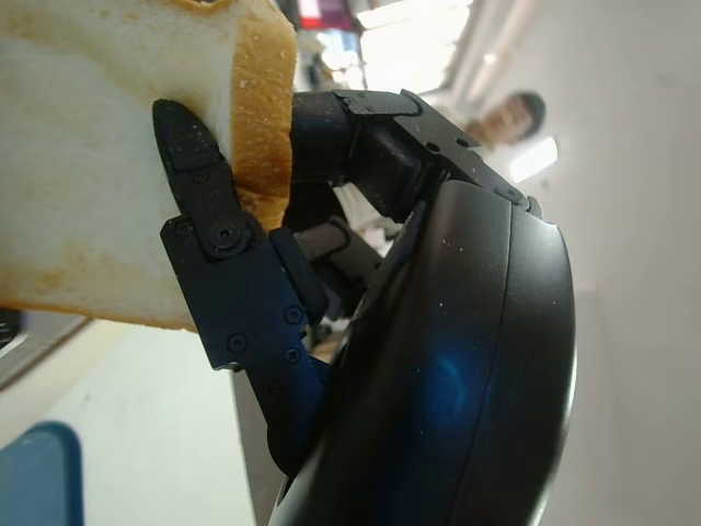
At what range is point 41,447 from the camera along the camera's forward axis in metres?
0.251

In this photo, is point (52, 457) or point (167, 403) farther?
point (167, 403)

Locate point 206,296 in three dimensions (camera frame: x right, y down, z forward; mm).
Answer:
(-29, 8, 71)

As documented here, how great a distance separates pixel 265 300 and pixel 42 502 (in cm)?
32.2

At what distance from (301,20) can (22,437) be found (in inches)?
77.48

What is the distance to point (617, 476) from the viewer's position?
7.955 ft

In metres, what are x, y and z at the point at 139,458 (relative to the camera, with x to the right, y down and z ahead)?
(-0.205, 0.207, 0.334)

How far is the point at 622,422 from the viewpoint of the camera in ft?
8.241

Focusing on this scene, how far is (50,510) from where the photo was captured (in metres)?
0.242

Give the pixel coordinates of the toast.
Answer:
(100,176)

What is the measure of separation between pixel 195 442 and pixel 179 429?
3.5 centimetres

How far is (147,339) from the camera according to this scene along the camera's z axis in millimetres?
384

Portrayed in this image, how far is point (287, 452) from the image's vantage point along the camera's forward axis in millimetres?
64

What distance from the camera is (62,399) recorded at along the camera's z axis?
27.7 centimetres

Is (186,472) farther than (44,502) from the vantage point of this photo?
Yes

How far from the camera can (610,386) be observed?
261.9cm

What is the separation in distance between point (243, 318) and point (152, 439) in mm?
386
